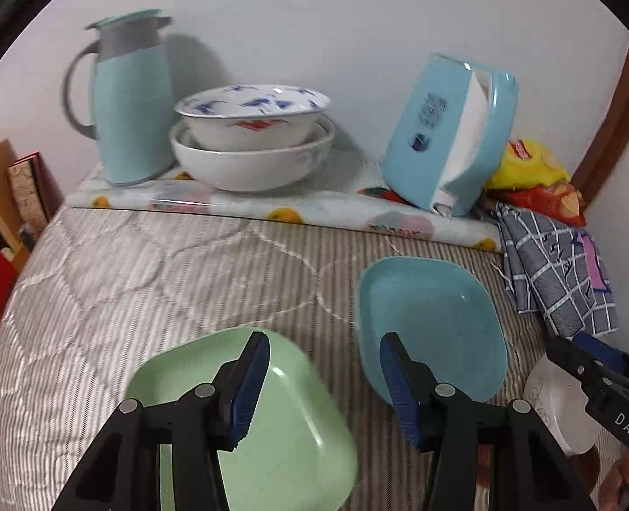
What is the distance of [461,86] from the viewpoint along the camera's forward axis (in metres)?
0.215

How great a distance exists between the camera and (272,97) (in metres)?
0.341

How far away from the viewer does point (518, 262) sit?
0.256 m

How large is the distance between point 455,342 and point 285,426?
16.8 centimetres

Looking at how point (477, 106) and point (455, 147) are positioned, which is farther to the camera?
point (455, 147)

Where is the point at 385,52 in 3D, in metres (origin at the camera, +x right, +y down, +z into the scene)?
(0.099, -0.297, 0.300)

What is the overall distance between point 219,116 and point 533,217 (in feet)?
1.260

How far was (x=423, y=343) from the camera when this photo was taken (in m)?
0.216

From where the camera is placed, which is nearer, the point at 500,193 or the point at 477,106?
the point at 477,106

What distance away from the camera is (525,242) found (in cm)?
24.4

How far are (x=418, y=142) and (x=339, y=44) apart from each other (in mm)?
190

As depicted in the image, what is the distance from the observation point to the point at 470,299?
235 mm

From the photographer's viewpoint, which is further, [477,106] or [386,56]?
[386,56]

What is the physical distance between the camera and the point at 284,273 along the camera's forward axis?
0.826ft

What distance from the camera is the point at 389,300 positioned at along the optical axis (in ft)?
0.783

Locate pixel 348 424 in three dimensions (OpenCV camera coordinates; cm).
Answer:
(2.4, 12.5, 17.2)

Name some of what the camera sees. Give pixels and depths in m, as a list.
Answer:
- blue-patterned bowl (252, 116): 0.216 m
- blue square plate (434, 321): 0.231 m
- larger white bowl (250, 162): 0.234 m
- light-blue thermos jug (129, 96): 0.225 m
- green square plate (276, 430): 0.156 m
- blue electric kettle (452, 131): 0.246 m

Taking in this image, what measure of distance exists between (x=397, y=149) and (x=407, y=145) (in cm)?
2.2
